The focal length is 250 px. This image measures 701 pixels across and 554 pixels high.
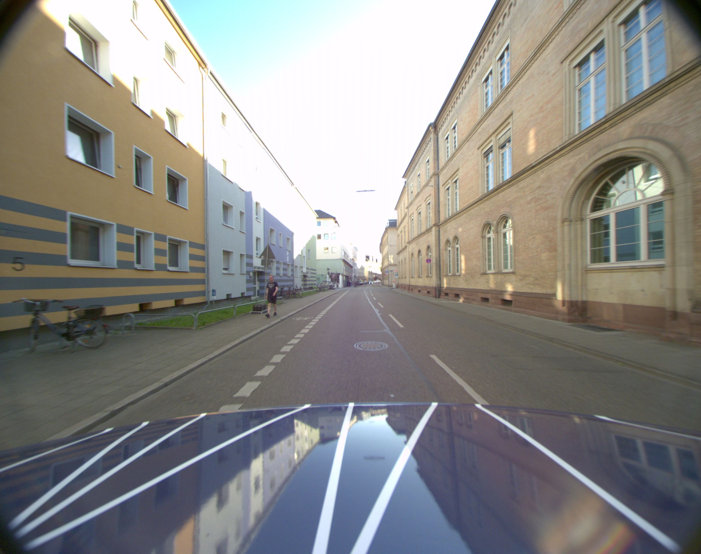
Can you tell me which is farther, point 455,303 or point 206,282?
point 455,303

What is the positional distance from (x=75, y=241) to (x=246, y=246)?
954 centimetres

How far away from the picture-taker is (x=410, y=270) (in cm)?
2868

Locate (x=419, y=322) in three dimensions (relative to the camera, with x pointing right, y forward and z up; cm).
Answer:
(254, 927, -159)

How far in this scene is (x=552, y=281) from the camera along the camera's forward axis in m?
8.83

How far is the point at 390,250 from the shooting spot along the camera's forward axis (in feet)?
177

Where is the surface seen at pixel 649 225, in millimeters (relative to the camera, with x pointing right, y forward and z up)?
(7651, 6324, 1386)

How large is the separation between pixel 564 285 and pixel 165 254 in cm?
1448

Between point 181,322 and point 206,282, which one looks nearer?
point 181,322

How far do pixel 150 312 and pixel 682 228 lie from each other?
48.9ft

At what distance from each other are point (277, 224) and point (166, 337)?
16.6 meters

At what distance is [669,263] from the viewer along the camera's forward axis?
548cm

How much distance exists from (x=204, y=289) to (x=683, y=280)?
15.8 m

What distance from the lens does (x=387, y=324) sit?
864cm

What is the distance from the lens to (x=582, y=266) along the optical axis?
7.92 metres

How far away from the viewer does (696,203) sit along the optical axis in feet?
16.7

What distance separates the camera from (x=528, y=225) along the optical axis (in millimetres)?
9923

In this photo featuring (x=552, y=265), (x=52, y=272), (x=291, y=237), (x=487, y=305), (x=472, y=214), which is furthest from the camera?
(x=291, y=237)

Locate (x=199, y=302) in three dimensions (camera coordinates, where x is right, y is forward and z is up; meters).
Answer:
(-7.21, 11.67, -1.06)

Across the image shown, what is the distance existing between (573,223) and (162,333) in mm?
13353

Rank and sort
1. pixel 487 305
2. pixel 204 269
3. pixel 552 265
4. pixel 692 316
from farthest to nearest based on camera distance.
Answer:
pixel 487 305
pixel 204 269
pixel 552 265
pixel 692 316

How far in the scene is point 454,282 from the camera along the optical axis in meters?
17.2

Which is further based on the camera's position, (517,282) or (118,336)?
(517,282)
